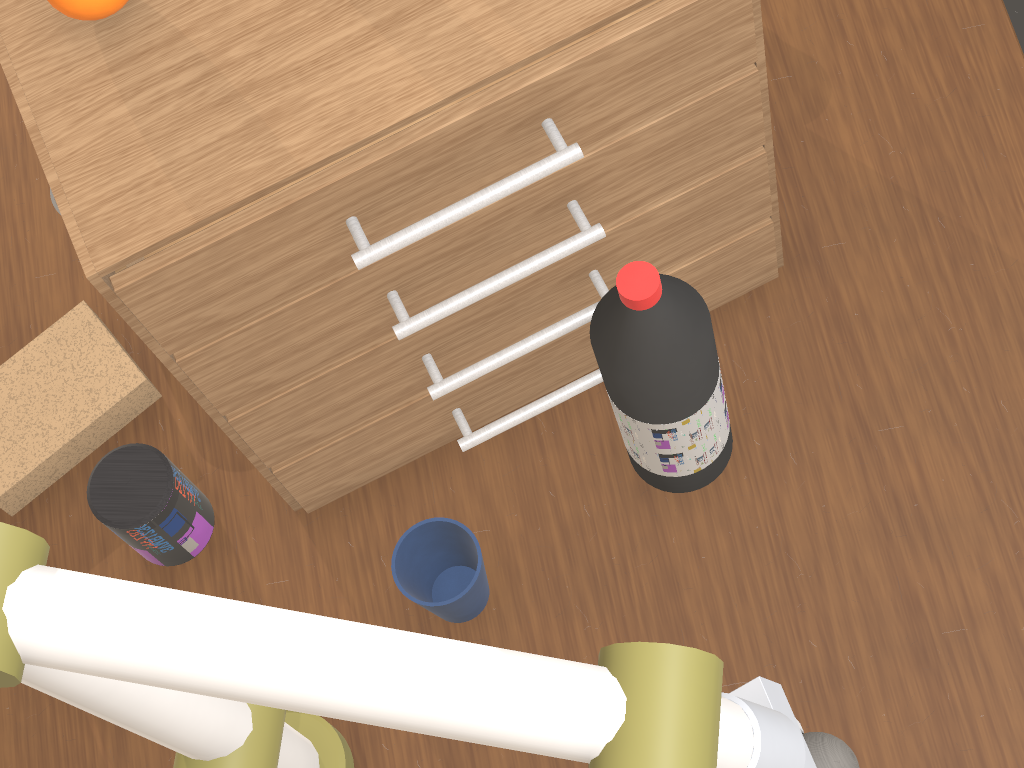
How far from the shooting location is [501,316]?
4.526ft

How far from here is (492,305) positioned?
1359 millimetres

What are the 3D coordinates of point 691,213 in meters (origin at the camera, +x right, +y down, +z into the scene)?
(0.137, -0.130, 1.372)

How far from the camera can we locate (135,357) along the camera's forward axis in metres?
1.627

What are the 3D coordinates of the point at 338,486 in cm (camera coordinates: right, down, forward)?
(-14.6, 8.6, 150.8)

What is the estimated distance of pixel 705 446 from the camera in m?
1.410

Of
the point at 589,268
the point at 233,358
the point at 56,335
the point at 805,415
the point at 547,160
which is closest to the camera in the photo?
the point at 547,160

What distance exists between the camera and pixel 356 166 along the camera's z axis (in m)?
1.134

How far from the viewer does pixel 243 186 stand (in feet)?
3.716

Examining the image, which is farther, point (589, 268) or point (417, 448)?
point (417, 448)

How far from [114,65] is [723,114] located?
1.381 feet

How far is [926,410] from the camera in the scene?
147.4cm

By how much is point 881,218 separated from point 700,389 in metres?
0.330

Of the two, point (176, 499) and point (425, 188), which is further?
point (176, 499)

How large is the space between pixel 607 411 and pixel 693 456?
131mm

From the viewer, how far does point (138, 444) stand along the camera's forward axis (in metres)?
1.470

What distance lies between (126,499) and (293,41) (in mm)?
455

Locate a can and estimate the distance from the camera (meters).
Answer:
(150, 504), 1.444 meters
